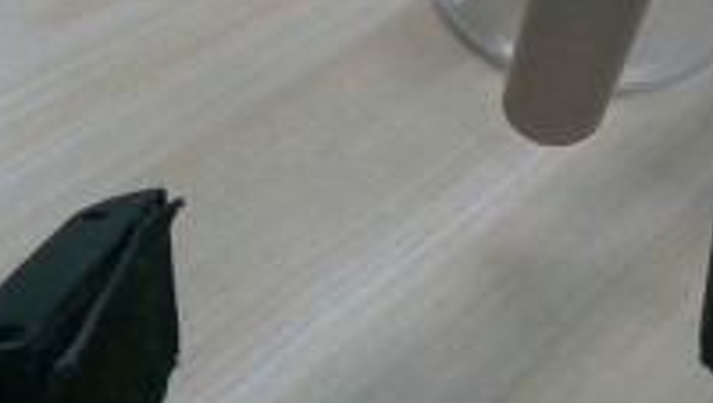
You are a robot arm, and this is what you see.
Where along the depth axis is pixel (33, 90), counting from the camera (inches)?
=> Pixel (33, 90) sits about 6.6 in away.
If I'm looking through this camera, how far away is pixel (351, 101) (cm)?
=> Somewhere near 16.9 cm.
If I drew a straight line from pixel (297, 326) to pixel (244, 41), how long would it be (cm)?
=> The distance is about 7.3 cm.
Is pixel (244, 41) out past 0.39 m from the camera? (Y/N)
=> N
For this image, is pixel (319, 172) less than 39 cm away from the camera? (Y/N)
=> Y
